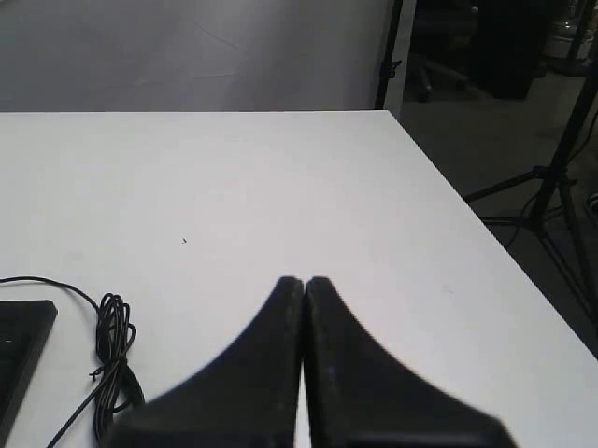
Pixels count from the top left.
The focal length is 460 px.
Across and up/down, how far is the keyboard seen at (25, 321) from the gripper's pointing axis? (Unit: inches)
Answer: left: 6.9 inches and down: 4.1 inches
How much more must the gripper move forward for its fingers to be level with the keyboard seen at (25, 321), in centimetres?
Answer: 15.8 centimetres
